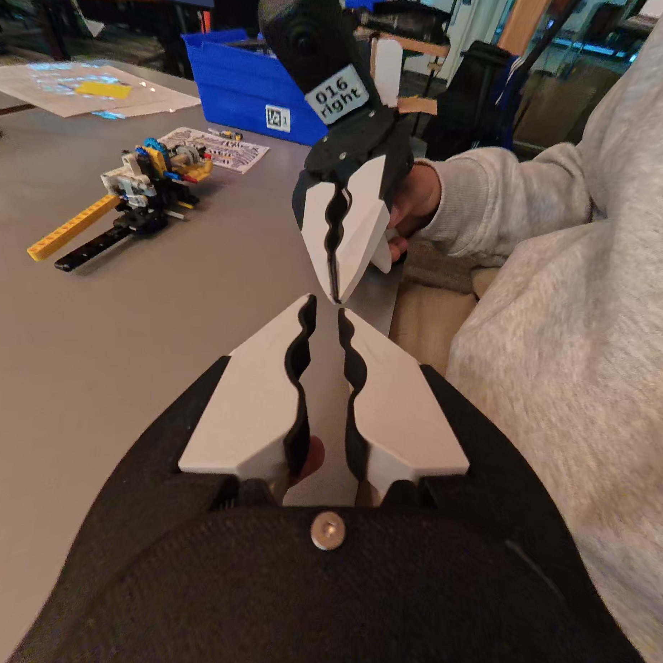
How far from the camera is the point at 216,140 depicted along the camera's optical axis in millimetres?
453

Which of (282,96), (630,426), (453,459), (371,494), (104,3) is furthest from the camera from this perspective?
(104,3)

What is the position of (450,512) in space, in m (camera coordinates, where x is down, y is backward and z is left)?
(0.035, -0.056, -0.023)

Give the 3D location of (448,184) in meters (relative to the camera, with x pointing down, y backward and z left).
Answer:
(-0.136, -0.267, -0.108)

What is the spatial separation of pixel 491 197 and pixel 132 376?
1.099 ft

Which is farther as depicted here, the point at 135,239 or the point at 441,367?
the point at 135,239

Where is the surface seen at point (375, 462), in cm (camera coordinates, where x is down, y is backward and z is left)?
(3.2, -7.0, -1.1)

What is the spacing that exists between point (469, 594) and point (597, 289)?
0.19 meters

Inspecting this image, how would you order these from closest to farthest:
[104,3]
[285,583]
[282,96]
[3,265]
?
1. [285,583]
2. [3,265]
3. [282,96]
4. [104,3]

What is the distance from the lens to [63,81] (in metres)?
0.52

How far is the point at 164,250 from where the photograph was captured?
270 mm

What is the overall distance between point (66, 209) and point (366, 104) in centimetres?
30.0

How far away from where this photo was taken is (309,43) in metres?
0.18

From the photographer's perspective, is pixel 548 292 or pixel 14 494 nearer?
pixel 14 494

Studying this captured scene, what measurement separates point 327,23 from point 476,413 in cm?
22.2

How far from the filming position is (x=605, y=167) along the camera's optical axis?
0.687 ft

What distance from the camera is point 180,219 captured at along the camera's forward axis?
11.97 inches

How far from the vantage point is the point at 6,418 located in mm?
159

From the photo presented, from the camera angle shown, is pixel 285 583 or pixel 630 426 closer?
pixel 285 583

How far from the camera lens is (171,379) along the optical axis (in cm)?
18.8

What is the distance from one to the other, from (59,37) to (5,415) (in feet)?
8.94

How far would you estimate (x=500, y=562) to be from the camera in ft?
0.15

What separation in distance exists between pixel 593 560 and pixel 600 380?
0.08 m
